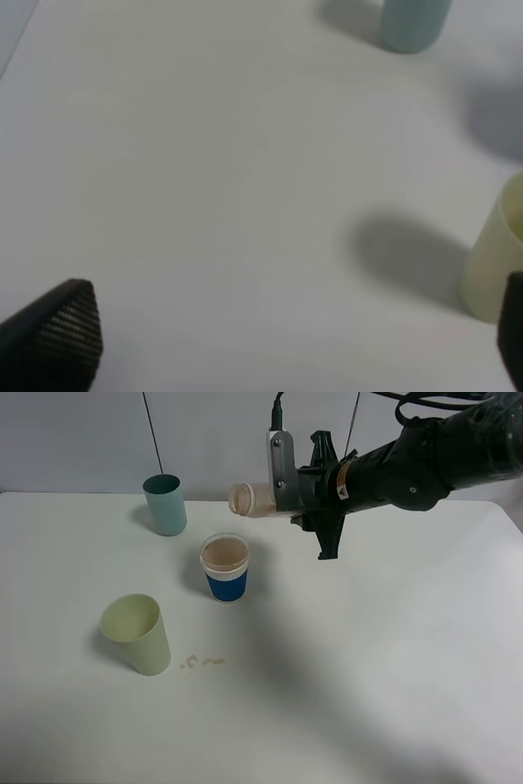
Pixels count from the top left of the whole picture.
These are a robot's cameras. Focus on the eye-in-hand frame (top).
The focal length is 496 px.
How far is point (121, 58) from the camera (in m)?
0.499
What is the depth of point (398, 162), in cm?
40.5
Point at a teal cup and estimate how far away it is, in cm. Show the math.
Location: (412, 23)
Opposite edges: (379, 27), (441, 27)
Apparent size = 441 − 379 = 62 px
True size ≈ 5.7 cm
Distance = focal length × true size / apparent size = 496 × 5.7 / 62 = 45.6 cm
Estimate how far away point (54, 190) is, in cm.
39.2
